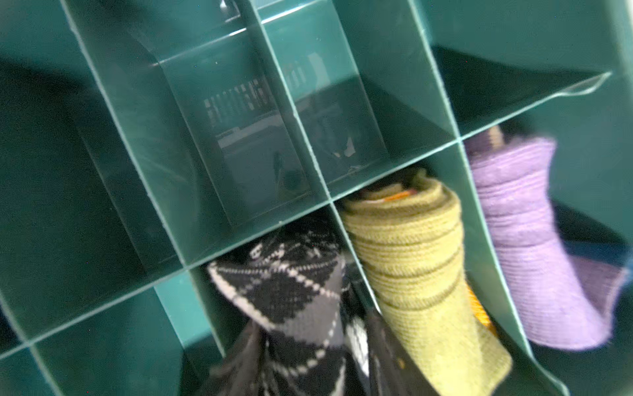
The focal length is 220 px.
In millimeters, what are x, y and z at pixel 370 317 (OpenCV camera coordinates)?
(22, 45, 86)

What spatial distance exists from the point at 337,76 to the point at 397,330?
0.142 meters

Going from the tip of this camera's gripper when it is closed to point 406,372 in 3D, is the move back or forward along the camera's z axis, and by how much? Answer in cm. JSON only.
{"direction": "back", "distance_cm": 3.1}

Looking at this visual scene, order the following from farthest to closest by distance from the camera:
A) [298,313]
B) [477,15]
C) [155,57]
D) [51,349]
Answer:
1. [155,57]
2. [477,15]
3. [51,349]
4. [298,313]

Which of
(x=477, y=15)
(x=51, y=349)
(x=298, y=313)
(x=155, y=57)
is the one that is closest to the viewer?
(x=298, y=313)

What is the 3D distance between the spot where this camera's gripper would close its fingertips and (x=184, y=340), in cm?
11.0

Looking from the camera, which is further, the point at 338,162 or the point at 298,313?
the point at 338,162

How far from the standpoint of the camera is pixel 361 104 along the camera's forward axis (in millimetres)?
154

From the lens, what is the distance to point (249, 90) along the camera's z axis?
0.148 m

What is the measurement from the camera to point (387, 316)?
0.085m

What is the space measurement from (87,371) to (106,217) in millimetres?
79

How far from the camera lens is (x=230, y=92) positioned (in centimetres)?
14.7

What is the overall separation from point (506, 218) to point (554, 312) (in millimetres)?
43

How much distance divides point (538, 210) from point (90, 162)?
0.248 m

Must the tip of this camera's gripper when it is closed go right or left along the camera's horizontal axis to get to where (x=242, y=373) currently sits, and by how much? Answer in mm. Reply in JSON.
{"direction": "left", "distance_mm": 20}

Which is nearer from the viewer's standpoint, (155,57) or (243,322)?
(243,322)

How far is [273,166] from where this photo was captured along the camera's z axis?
151 mm

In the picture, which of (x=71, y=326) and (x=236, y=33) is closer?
(x=71, y=326)

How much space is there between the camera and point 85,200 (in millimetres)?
132

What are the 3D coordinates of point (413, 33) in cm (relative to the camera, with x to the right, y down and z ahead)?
(4.3, -6.4, 9.5)

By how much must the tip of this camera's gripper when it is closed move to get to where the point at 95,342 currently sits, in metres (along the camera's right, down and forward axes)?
(-0.106, 0.017, 0.014)

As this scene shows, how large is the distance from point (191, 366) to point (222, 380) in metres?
0.132

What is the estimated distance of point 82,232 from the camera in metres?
0.125

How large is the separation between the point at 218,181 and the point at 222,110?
4.3 cm

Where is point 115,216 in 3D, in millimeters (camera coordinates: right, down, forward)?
(-131, 14, 147)

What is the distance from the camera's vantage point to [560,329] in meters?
0.096

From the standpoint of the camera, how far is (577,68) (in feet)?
0.293
